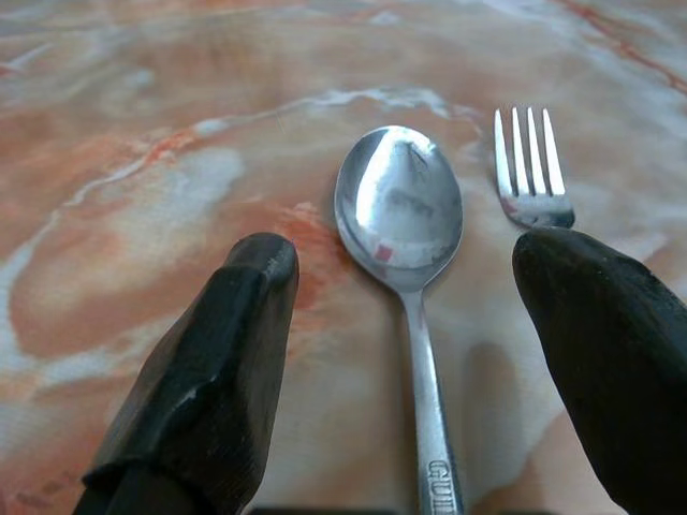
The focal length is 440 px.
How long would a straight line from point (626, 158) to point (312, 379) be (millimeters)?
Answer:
Approximately 156 mm
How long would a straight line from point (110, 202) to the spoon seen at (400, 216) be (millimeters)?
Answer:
Approximately 107 mm
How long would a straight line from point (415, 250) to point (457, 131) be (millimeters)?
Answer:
Approximately 80 mm
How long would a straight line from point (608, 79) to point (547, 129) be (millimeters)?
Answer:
Approximately 72 mm
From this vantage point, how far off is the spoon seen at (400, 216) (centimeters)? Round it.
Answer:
Approximately 13 cm
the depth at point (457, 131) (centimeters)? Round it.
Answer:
Approximately 19 cm
